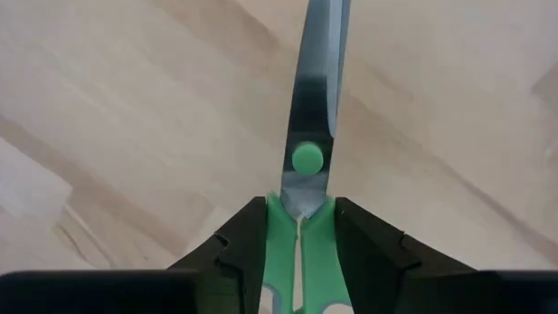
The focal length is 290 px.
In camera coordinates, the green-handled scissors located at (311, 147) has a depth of 91 millimeters.
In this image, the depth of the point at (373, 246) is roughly 72 millimeters.
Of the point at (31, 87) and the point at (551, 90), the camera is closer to the point at (551, 90).
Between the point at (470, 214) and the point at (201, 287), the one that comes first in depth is the point at (201, 287).
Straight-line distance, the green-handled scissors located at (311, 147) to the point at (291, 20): 74 millimeters.
